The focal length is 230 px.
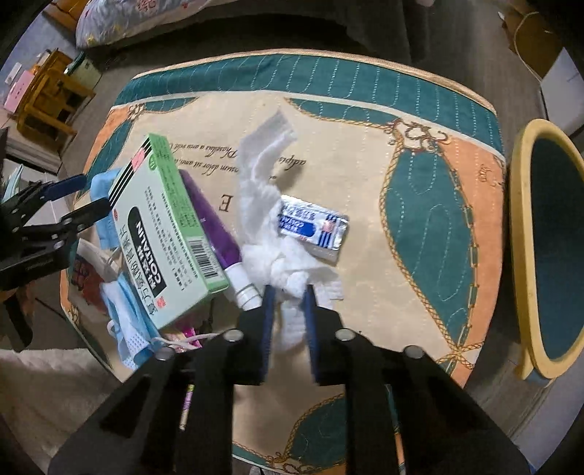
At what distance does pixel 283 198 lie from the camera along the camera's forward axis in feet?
0.462

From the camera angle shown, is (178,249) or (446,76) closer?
(178,249)

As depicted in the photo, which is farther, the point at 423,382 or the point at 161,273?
the point at 161,273

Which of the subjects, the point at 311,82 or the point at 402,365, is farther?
the point at 311,82

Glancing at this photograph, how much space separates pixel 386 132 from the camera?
0.142 meters

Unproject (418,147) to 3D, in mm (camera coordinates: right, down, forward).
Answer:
(96, -68, 136)

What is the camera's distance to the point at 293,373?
0.445ft

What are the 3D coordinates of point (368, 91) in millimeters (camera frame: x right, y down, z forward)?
(66, -122, 148)

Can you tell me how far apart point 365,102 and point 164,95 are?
0.739 feet

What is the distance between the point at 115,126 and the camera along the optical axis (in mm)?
217

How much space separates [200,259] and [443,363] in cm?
17.2

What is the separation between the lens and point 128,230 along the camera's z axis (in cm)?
13.3

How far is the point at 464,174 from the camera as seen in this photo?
0.124 metres

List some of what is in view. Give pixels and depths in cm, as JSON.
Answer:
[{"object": "pink wrapper", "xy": [186, 333], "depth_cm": 13.2}, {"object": "crumpled white tissue", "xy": [263, 205], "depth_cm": 13.0}]

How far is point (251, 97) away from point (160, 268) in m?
0.160

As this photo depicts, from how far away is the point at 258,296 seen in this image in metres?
0.131

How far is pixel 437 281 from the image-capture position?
12.3cm

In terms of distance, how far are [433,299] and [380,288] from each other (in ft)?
0.129
